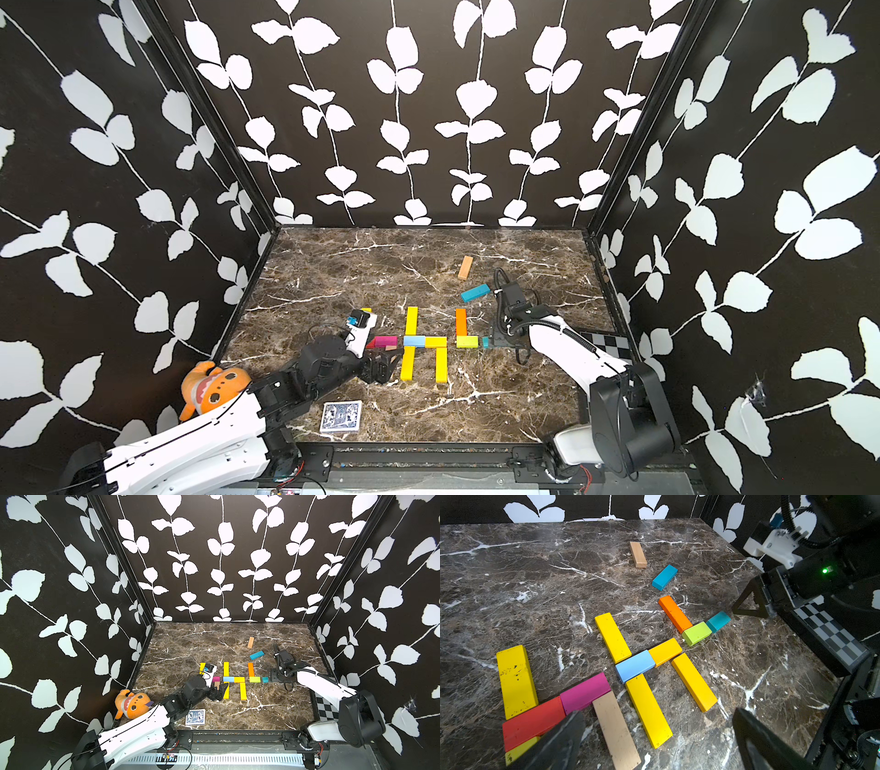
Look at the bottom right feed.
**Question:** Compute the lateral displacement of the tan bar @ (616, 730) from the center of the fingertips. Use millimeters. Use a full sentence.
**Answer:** To line the gripper up with the tan bar @ (616, 730), it needs to move 51 millimeters left.

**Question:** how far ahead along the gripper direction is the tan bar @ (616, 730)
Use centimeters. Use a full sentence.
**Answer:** The remaining forward travel before the fingers are even with the tan bar @ (616, 730) is 6.0 centimeters.

